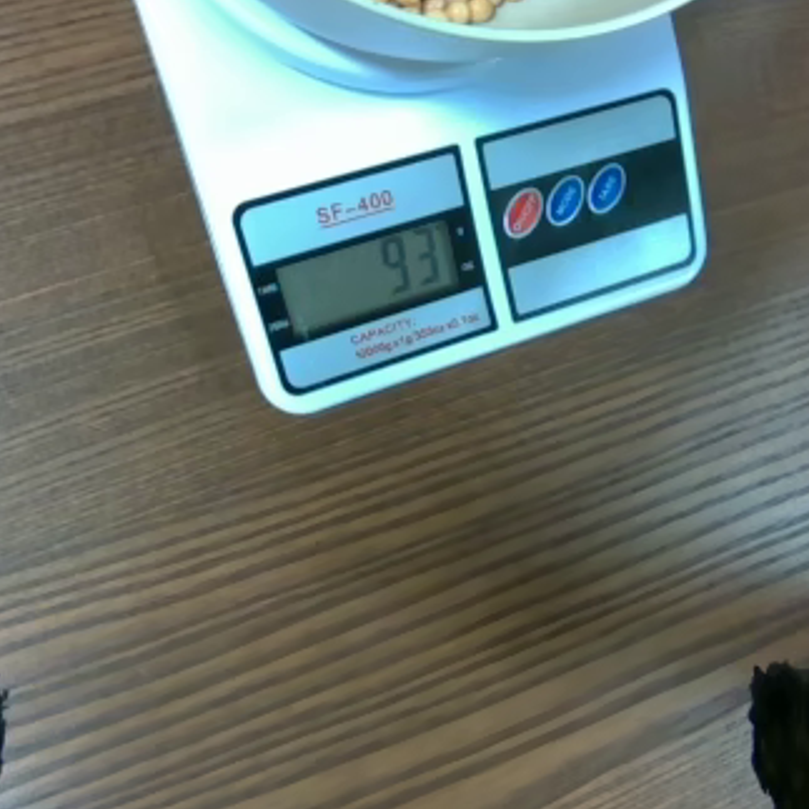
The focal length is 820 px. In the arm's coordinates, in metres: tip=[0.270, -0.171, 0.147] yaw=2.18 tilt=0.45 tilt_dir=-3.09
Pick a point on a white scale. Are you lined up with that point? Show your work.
White scale: at (442, 221)
Going straight down, the gripper lands at: (265, 484)
Error right in the image ≈ 0.049 m
Error up in the image ≈ 0.078 m
Image right, in the arm's axes = (cos(yaw), sin(yaw)) = (cos(2.18), sin(2.18)) = (-0.572, 0.820)
Image up, in the arm's axes = (-sin(yaw), cos(yaw)) = (-0.820, -0.572)
Move = error right × image right + error up × image up = 0.049 × (-0.572, 0.820) + 0.078 × (-0.820, -0.572) = (-0.092, -0.004) m
New position = tip + move = (0.270, -0.171) + (-0.092, -0.004) = (0.178, -0.175) m
Length of the move = √((-0.092)² + (-0.004)²) = 0.092 m
Lined up (within 0.02 m)? 0.092 ≥ 0.02, so no
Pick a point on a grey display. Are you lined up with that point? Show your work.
Grey display: at (391, 271)
Going straight down, the gripper lands at: (265, 484)
Error right in the image ≈ 0.035 m
Error up in the image ≈ 0.064 m
Image right, in the arm's axes = (cos(yaw), sin(yaw)) = (cos(2.18), sin(2.18)) = (-0.572, 0.820)
Image up, in the arm's axes = (-sin(yaw), cos(yaw)) = (-0.820, -0.572)
Move = error right × image right + error up × image up = 0.035 × (-0.572, 0.820) + 0.064 × (-0.820, -0.572) = (-0.072, -0.008) m
New position = tip + move = (0.270, -0.171) + (-0.072, -0.008) = (0.198, -0.179) m
Length of the move = √((-0.072)² + (-0.008)²) = 0.072 m
Lined up (within 0.02 m)? 0.072 ≥ 0.02, so no
